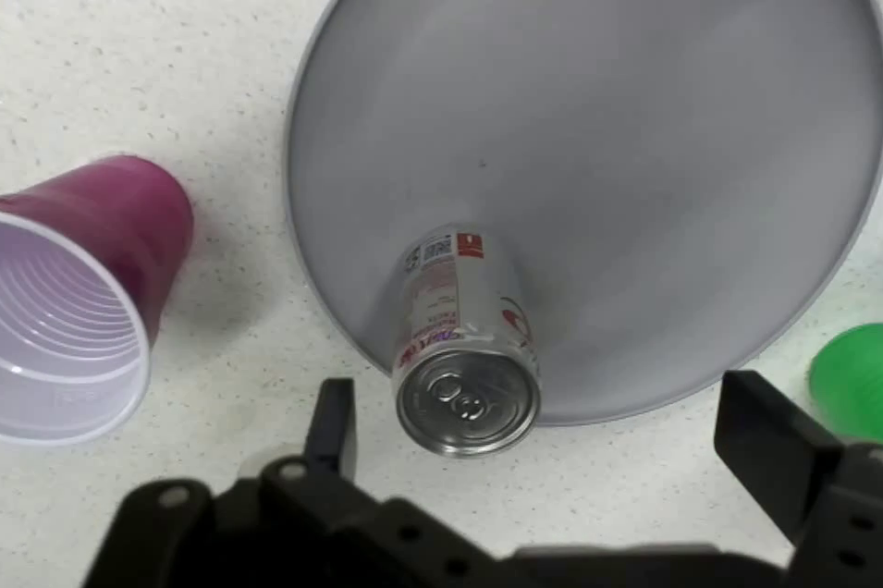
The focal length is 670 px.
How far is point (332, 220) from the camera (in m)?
0.32
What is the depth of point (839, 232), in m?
0.32
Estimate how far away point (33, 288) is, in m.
0.29
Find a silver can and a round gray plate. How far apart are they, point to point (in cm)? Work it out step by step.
Silver can: pixel (465, 319), depth ≈ 24.9 cm
Round gray plate: pixel (644, 185), depth ≈ 31.4 cm
Gap across the image ≈ 10.9 cm
Depth gap = 31.4 − 24.9 = 6.5 cm
Distance = √(gap across the image² + depth gap²) = √(10.9² + 6.5²) = 12.7 cm
